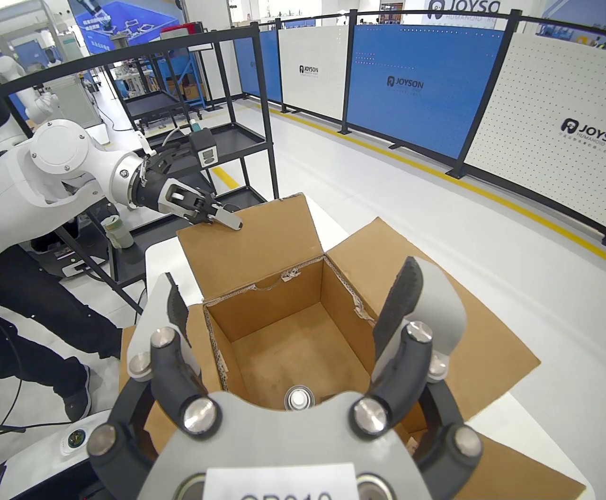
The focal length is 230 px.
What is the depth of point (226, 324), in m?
0.45
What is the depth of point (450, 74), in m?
1.64
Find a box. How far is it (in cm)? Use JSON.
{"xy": [285, 315], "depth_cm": 52.3}
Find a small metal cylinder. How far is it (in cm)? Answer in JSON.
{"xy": [299, 398], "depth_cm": 40.7}
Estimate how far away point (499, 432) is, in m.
0.35
